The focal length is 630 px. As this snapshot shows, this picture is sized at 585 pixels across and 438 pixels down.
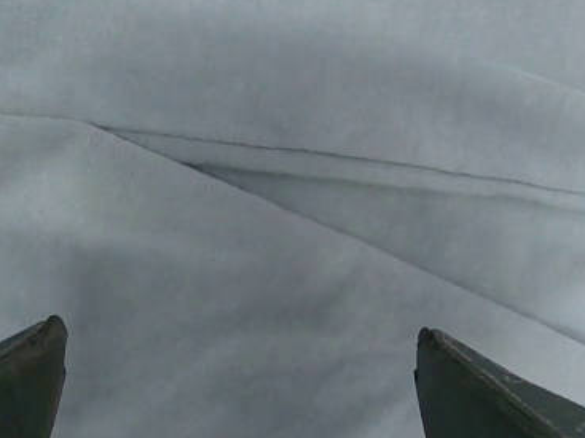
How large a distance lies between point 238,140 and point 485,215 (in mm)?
76

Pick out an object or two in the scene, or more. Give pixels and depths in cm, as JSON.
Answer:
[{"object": "t-shirt", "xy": [314, 39], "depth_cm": 16.4}]

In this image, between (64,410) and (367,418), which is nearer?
(64,410)

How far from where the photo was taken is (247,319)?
0.177 meters

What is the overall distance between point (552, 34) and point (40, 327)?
0.154 meters

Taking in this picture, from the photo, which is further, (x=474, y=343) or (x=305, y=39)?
(x=474, y=343)

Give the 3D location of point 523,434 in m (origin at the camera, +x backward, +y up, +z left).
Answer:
(-0.087, -0.030, -0.032)

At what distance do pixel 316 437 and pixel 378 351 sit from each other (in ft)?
0.110

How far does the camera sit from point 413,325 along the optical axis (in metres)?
0.189

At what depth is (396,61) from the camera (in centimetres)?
17.0

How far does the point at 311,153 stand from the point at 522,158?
63 millimetres

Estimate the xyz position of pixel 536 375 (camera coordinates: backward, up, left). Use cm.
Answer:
(-20.3, -5.1, -7.9)

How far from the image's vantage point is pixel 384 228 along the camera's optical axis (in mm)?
180

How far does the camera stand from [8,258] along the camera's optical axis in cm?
15.8

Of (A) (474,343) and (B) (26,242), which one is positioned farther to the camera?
(A) (474,343)

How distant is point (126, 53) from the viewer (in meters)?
0.154

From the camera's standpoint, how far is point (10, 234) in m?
0.157

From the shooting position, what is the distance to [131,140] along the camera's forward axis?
0.159 meters
